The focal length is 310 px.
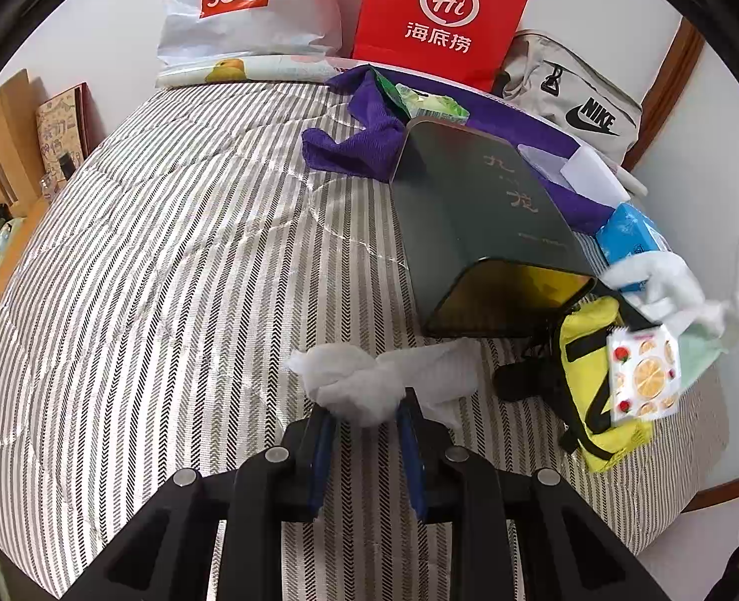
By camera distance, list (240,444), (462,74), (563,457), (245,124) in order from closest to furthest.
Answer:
(240,444) → (563,457) → (245,124) → (462,74)

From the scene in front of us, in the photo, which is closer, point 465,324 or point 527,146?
point 465,324

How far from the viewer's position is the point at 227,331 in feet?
0.43

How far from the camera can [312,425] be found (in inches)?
3.64

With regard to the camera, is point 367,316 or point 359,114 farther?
point 359,114

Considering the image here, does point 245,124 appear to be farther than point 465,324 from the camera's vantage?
Yes

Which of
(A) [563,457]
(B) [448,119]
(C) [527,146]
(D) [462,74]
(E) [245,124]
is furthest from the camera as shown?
(D) [462,74]

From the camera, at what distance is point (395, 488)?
0.361 ft

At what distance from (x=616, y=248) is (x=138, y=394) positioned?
38.3cm

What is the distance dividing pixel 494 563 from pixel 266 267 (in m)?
0.16

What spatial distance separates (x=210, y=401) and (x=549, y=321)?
17.4 cm

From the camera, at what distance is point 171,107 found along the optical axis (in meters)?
0.24

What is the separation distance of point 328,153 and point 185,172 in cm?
11.0

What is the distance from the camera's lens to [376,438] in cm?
12.0

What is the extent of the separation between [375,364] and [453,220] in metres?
0.07

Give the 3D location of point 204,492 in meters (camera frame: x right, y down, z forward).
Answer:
(-0.043, 0.050, 0.060)

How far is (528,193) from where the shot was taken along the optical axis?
0.14 meters

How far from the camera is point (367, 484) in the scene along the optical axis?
0.11m

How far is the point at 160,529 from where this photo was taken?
43 mm

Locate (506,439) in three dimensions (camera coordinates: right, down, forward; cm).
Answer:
(6.9, 6.8, 13.0)

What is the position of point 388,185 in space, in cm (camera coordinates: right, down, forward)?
(1.4, -8.5, 21.5)

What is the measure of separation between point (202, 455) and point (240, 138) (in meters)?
0.24

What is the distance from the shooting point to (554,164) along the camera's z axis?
306 mm
